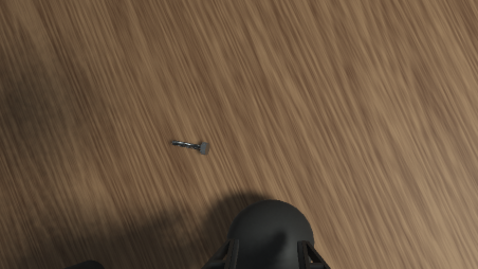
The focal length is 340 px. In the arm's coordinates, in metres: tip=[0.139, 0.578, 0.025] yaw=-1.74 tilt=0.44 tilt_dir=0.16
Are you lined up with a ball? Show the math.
Ball: at (270, 243)
Spot straight below the gripper: (272, 238)
Gap right in the picture ≈ 0.000 m
Gap up in the picture ≈ -0.003 m
Picture right, in the arm's axes = (cos(yaw), sin(yaw)) = (cos(-1.74), sin(-1.74)) = (-0.168, -0.986)
Picture up, in the arm's axes = (-sin(yaw), cos(yaw)) = (0.986, -0.168)
Move = gap right × picture right + gap up × picture up = 0.000 × (-0.168, -0.986) + (-0.003) × (0.986, -0.168) = (-0.003, 0.001) m
New position = tip + move = (0.139, 0.578) + (-0.003, 0.001) = (0.136, 0.579) m
Length of the move = √((-0.003)² + 0.001²) = 0.003 m
Lined up (within 0.02 m)? 0.003 < 0.02, so yes
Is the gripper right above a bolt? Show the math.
Bolt: at (201, 147)
Spot straight below the gripper: (272, 238)
Gap right in the picture ≈ -0.060 m
Gap up in the picture ≈ 0.055 m
Picture right, in the arm's axes = (cos(yaw), sin(yaw)) = (cos(-1.74), sin(-1.74)) = (-0.168, -0.986)
Picture up, in the arm's axes = (-sin(yaw), cos(yaw)) = (0.986, -0.168)
Move = gap right × picture right + gap up × picture up = -0.060 × (-0.168, -0.986) + 0.055 × (0.986, -0.168) = (0.064, 0.050) m
New position = tip + move = (0.139, 0.578) + (0.064, 0.050) = (0.203, 0.628) m
Length of the move = √(0.064² + 0.050²) = 0.081 m
Lined up (within 0.02 m)? 0.081 ≥ 0.02, so no
